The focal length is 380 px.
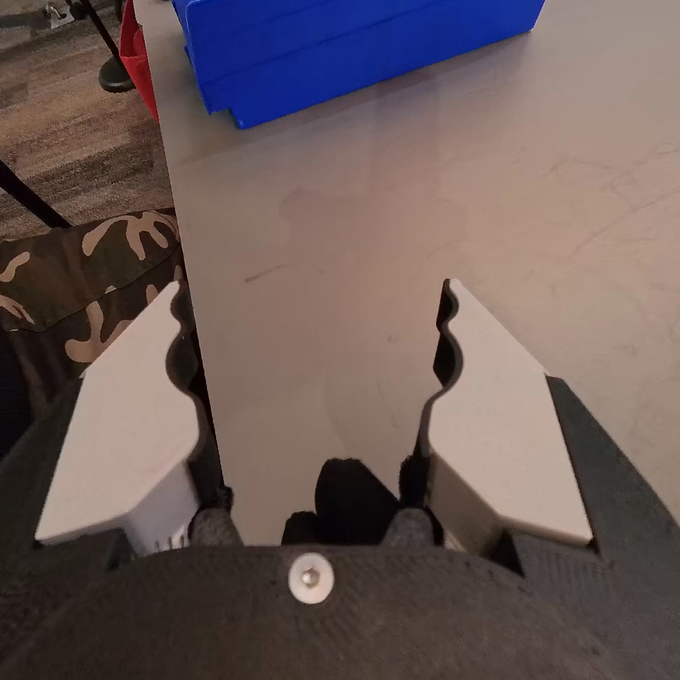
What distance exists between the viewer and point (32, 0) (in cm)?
182.8

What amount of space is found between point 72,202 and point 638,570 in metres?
1.636

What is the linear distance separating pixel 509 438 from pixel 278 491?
0.516ft

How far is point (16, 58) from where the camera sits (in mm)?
1638

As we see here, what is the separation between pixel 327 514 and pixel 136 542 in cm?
15.0

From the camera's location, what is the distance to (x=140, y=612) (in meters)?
0.047

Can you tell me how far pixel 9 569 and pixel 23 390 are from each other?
23.9 cm

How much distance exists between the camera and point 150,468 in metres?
0.066

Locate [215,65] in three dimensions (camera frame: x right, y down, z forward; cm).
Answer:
(-8.7, -19.2, 24.7)

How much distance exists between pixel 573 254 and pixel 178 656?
0.270 metres

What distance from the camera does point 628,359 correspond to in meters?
0.216

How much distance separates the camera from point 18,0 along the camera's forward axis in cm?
184.3

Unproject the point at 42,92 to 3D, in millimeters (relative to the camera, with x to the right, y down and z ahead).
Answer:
(-1311, -1090, 1515)

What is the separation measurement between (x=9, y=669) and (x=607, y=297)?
0.273 meters

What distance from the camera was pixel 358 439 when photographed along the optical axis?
0.213 metres

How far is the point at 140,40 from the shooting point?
1076 millimetres

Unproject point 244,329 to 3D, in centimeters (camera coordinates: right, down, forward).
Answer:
(-6.3, -0.8, 24.3)

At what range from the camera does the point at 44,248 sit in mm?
304
